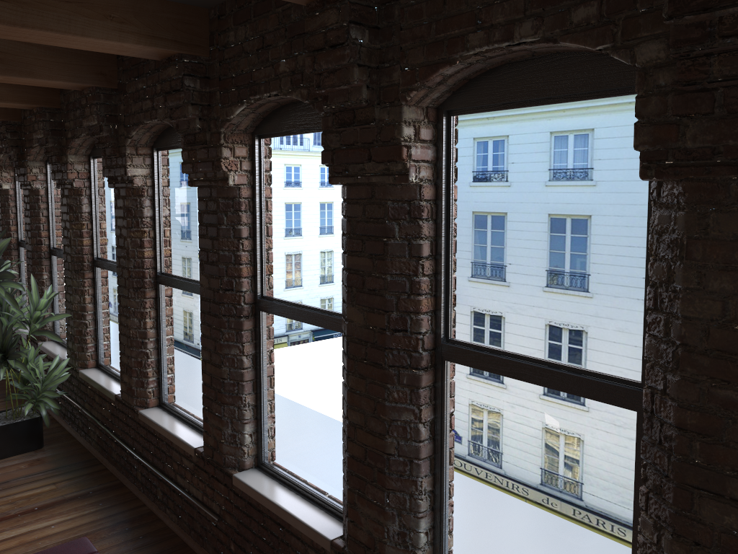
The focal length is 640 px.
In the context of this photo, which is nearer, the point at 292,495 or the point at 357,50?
the point at 357,50

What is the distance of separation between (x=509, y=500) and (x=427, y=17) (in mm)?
1851

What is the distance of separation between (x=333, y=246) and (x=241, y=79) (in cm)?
102

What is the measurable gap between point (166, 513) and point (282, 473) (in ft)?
4.76

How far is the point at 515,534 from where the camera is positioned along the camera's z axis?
8.02ft

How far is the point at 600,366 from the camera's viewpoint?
85.1 inches

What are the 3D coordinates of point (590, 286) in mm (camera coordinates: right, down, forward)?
(755, 131, 2174)

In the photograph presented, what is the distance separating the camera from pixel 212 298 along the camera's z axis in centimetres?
386

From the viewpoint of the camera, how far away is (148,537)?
14.4ft

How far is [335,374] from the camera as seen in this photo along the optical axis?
10.7ft

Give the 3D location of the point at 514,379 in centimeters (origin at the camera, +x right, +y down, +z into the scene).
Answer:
(55, 50, 241)

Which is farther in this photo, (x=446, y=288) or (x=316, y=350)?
(x=316, y=350)

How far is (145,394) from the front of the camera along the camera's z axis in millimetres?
4941

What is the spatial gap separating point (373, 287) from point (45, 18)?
2.06 metres

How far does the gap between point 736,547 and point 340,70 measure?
2.03 meters

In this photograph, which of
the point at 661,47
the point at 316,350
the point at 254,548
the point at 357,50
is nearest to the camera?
the point at 661,47

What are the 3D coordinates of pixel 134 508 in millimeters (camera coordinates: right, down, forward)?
(-1756, 1950, 4780)

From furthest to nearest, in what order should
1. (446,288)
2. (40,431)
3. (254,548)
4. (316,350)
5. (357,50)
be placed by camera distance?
(40,431) > (254,548) > (316,350) > (446,288) > (357,50)

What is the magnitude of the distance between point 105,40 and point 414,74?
1.78 m

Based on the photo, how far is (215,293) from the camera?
383 centimetres

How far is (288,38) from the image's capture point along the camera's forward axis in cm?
304

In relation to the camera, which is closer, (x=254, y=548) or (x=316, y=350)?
(x=316, y=350)

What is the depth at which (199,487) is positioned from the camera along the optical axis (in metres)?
4.16
